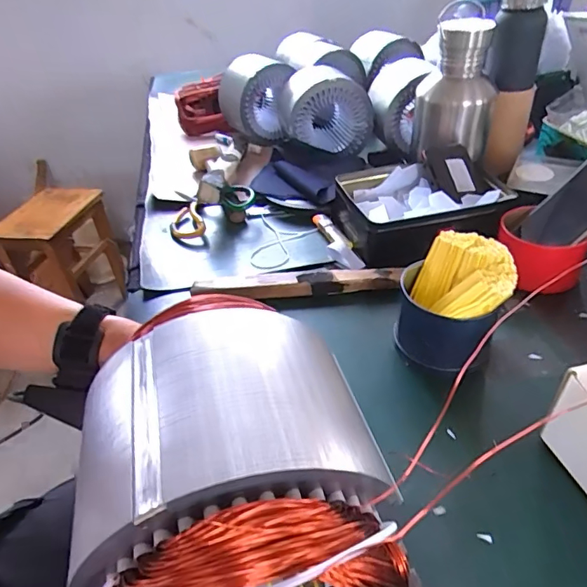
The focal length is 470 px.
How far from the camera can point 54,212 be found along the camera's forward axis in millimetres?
1594

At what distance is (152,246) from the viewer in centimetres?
69.1

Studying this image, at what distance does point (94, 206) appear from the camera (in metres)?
1.617

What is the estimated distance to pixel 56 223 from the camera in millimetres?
1569

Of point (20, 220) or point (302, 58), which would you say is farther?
point (20, 220)

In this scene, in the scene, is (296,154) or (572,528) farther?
(296,154)

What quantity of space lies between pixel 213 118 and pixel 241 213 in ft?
1.463

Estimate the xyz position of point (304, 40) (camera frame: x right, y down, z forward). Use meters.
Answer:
(0.025, -0.577, 1.081)

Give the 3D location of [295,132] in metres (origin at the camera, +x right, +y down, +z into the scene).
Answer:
(0.003, -0.282, 0.832)

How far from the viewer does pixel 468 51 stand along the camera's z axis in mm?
679

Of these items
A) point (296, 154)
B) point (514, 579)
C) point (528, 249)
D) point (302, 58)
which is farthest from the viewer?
point (302, 58)

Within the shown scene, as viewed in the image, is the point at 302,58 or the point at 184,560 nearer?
the point at 184,560

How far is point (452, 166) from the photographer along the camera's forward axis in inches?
26.72

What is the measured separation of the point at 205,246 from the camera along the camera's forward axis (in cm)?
70.7

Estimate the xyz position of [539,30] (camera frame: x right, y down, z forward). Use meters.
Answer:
(0.373, -0.398, 0.720)

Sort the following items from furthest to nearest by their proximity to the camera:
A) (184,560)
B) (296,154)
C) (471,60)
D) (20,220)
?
(20,220), (296,154), (471,60), (184,560)

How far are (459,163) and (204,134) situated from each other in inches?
23.22

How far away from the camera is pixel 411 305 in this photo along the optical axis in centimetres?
46.0

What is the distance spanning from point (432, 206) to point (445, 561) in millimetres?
456

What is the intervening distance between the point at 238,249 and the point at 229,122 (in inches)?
18.03

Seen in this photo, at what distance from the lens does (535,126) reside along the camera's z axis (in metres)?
0.887

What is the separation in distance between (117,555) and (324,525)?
0.276ft

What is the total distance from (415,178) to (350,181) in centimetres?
9.7
